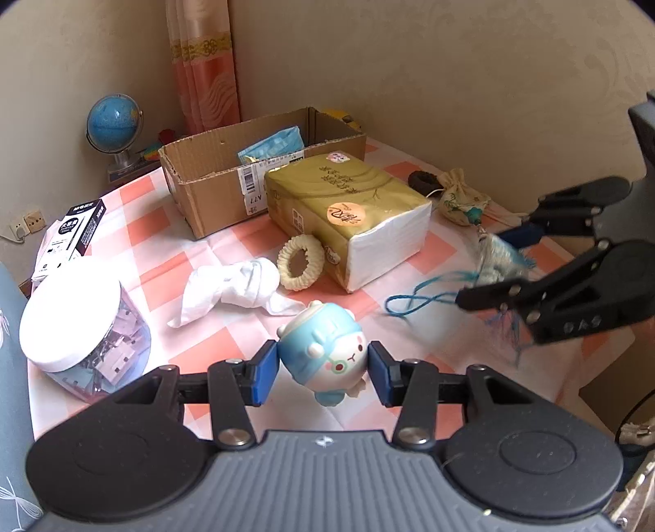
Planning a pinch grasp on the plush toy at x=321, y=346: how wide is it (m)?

Approximately 0.042 m.

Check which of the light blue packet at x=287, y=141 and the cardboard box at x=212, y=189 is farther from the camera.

The light blue packet.

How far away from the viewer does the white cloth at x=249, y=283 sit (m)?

Approximately 0.225 m.

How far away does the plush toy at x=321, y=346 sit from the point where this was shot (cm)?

Approximately 14.1 cm.

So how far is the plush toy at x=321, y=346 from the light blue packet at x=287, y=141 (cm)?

Approximately 28.6 cm.

